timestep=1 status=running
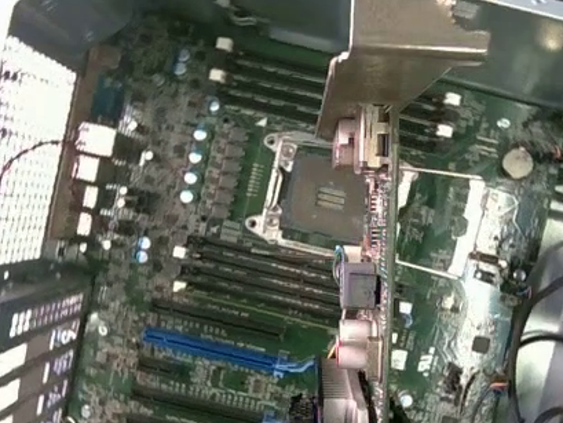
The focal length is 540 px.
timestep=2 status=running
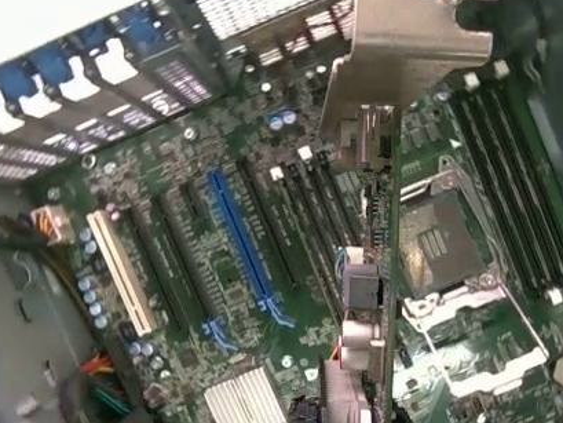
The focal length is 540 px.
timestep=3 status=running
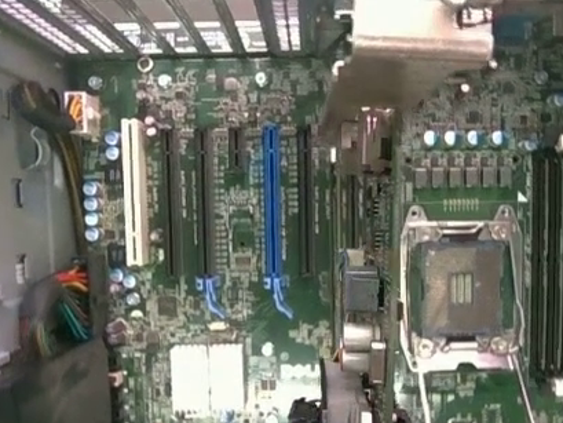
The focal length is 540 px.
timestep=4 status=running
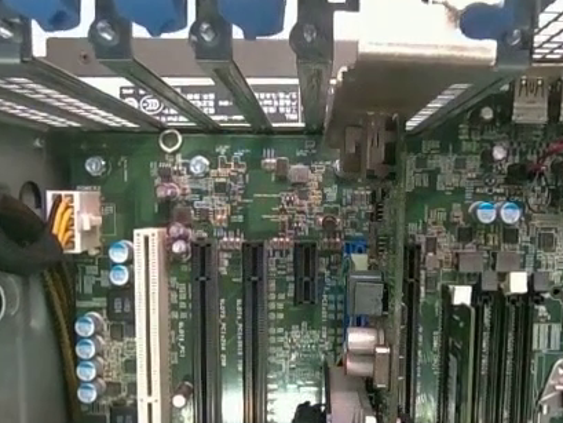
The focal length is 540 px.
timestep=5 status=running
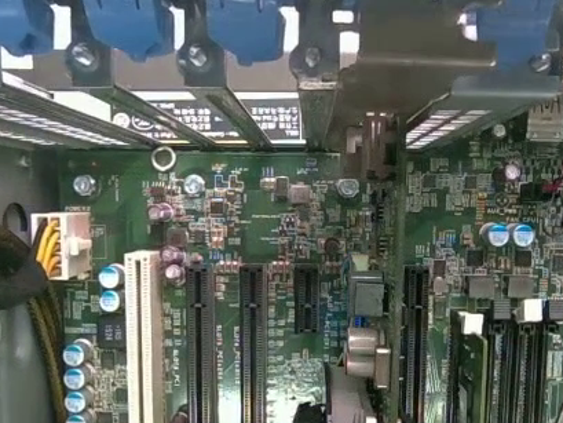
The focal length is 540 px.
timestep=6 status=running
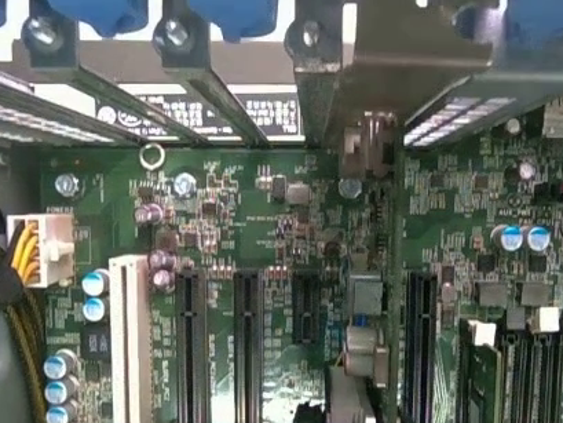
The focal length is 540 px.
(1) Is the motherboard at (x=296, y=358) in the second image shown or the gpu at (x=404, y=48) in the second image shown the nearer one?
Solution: The gpu
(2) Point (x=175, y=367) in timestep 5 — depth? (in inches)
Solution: Roughly 8.3 inches
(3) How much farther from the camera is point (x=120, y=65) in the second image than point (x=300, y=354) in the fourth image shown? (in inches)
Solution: 1.7 inches
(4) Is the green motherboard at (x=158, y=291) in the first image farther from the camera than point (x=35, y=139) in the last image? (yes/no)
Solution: Yes
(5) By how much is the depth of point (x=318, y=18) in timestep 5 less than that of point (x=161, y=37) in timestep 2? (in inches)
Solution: 6.3 inches
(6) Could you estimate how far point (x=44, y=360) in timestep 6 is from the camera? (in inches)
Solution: Roughly 7.8 inches
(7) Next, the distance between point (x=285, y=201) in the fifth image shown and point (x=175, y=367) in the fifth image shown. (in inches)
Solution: Roughly 3.0 inches
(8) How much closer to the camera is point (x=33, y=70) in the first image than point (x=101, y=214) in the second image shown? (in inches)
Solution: 2.8 inches
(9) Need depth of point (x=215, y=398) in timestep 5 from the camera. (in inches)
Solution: Roughly 8.2 inches
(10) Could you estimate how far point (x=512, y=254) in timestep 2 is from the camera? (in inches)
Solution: Roughly 13.6 inches
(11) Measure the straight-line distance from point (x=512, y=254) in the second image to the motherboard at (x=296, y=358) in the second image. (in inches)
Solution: Roughly 6.3 inches
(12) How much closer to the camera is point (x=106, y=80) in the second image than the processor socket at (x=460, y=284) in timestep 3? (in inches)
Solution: 2.2 inches
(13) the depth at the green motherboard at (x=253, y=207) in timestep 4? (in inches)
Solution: Roughly 8.7 inches
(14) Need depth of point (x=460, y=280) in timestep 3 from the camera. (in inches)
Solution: Roughly 12.9 inches
